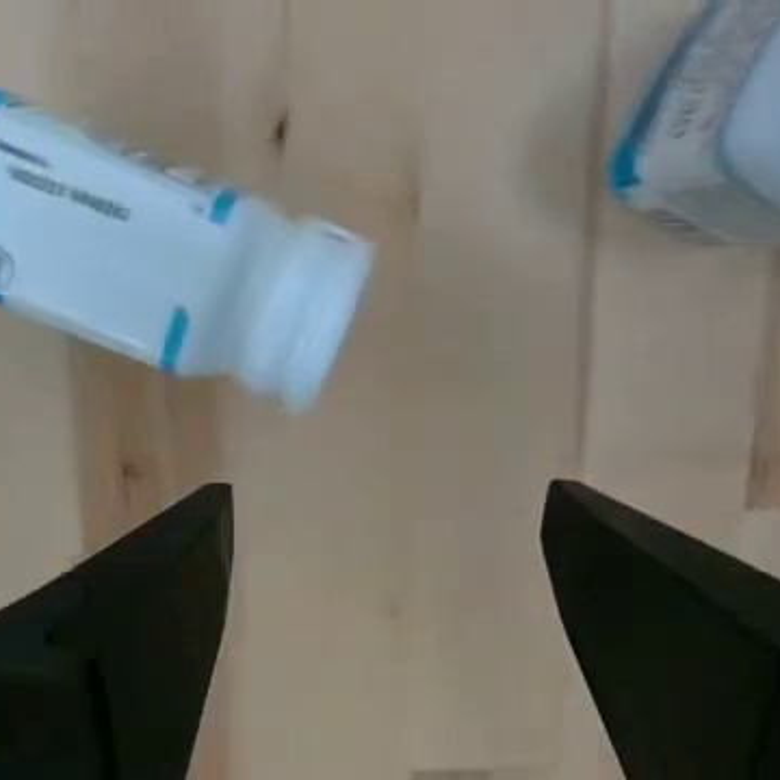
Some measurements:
**Question:** Which direction of camera yaw, left or right, would bring the white bottle at [144, 258] closer to the middle of the image?
**Answer:** Left

**Question:** Which of the white bottle at [144, 258] or the white cap at [313, 293] would a compact lightbox more easily hold for photographing?
**Answer:** The white cap

**Question:** If a camera's view just spans the white bottle at [144, 258], would the white cap at [313, 293] at that same distance fit inside it too?
**Answer:** Yes

**Question:** Sweeping a vertical line from the image's left edge toward its right, would it reach the white cap at [313, 293] before the white bottle at [144, 258]?
**Answer:** No

